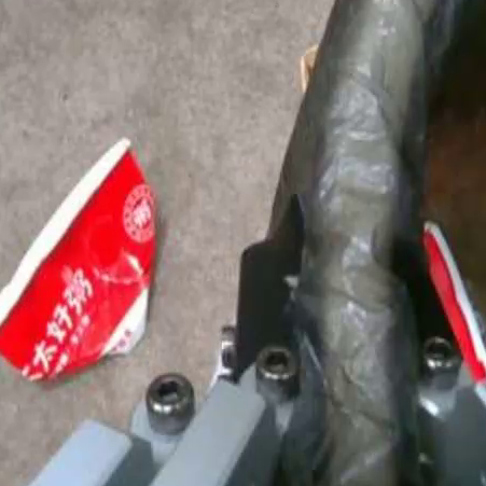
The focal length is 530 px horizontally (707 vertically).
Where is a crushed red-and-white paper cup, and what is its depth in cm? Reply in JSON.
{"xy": [69, 310], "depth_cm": 43.0}
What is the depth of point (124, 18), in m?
0.659
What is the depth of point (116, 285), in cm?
45.2
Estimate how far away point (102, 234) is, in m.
0.441
